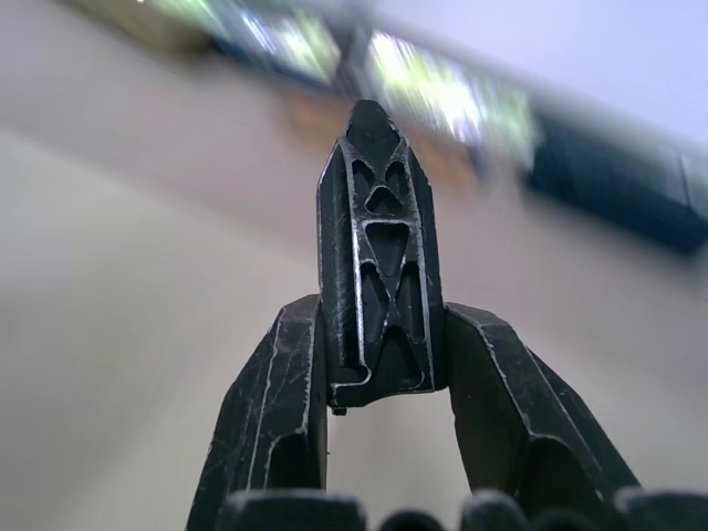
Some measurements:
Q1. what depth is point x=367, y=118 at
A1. ~10.0 cm

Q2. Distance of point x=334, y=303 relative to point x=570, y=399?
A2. ~4.4 cm

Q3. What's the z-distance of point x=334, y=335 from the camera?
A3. ~8.5 cm

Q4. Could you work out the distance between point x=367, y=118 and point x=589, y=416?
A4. ~7.4 cm

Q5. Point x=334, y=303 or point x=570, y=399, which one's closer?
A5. Point x=570, y=399

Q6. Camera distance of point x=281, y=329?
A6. ~7.6 cm

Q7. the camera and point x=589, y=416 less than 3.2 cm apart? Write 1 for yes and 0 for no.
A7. 0

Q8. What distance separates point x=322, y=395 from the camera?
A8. ~7.2 cm

